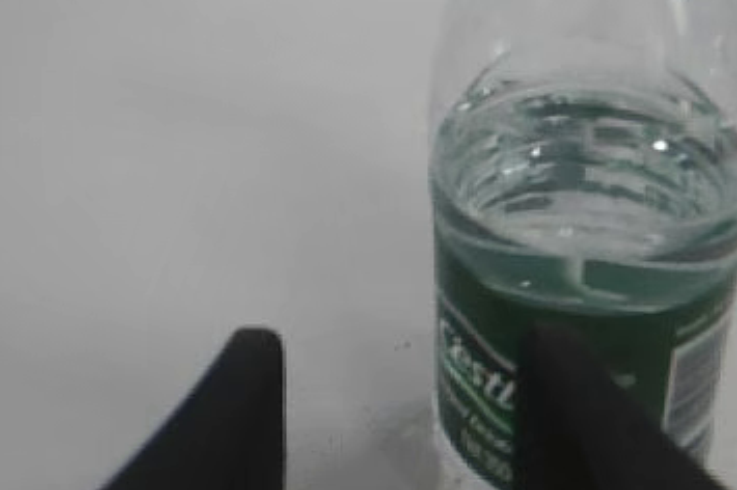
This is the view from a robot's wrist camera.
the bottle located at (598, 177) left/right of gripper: right
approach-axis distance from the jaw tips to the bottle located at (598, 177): 6.4 cm
